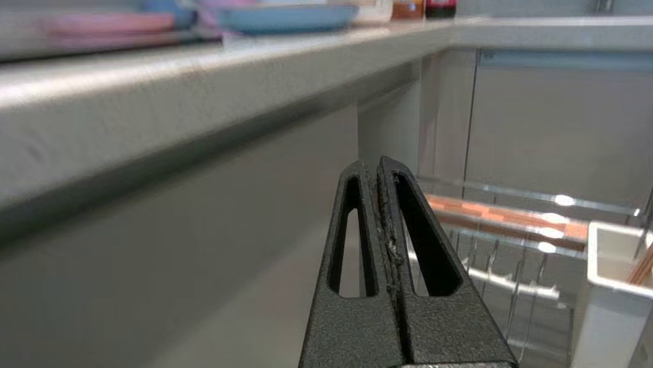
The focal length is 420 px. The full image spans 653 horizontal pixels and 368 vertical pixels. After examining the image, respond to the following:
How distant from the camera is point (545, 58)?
27.07 inches

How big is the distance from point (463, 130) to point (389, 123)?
0.147m

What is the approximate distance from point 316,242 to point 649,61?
586 mm

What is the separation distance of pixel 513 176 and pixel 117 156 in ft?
2.432

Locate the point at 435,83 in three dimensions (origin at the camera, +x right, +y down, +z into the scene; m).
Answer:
(0.198, -0.185, 0.771)

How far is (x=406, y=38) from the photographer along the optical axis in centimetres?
52.4

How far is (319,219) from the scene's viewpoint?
17.72 inches

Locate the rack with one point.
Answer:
[504, 193]

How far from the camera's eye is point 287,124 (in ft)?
1.199

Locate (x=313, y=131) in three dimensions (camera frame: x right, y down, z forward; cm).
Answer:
(-1.5, -5.1, 41.1)

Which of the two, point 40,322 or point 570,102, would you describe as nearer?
point 40,322

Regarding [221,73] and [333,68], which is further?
[333,68]

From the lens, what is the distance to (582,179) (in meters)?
0.727

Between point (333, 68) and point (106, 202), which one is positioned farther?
point (333, 68)

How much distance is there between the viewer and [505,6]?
119.2 cm

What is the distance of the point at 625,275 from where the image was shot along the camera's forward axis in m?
0.498

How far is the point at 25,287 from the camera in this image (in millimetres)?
200

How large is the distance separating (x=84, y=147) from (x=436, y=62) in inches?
26.48
